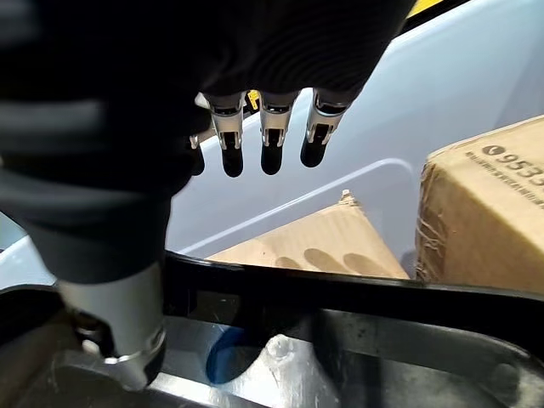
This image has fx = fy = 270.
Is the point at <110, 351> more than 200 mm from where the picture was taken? no
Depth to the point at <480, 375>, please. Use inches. about 2.6 in
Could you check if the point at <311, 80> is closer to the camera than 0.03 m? no
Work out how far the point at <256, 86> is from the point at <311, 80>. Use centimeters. about 1.5 cm
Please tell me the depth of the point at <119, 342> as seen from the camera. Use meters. about 0.066 m
